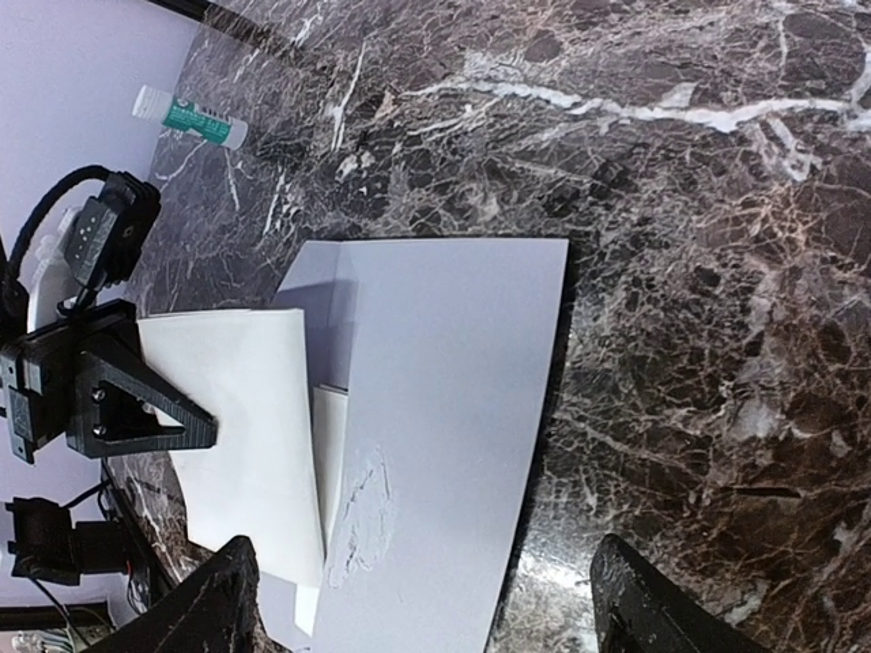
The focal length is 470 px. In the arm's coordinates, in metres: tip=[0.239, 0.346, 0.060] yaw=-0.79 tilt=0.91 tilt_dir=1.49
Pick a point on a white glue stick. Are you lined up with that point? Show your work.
White glue stick: at (155, 105)
Spot straight below the gripper: (534, 520)
Offset right in the picture ≈ -0.224 m
Offset up in the picture ≈ 0.237 m
Picture right, in the arm's axes = (cos(yaw), sin(yaw)) = (cos(-0.79), sin(-0.79)) = (0.704, -0.710)
Picture up, in the arm's axes = (-sin(yaw), cos(yaw)) = (0.710, 0.704)
Move = offset right × picture right + offset up × picture up = -0.224 × (0.704, -0.710) + 0.237 × (0.710, 0.704) = (0.011, 0.326) m
New position = tip + move = (0.239, 0.346) + (0.011, 0.326) = (0.250, 0.672) m
Length of the move = √(0.011² + 0.326²) = 0.326 m
Lined up (within 0.02 m)? 0.326 ≥ 0.02, so no
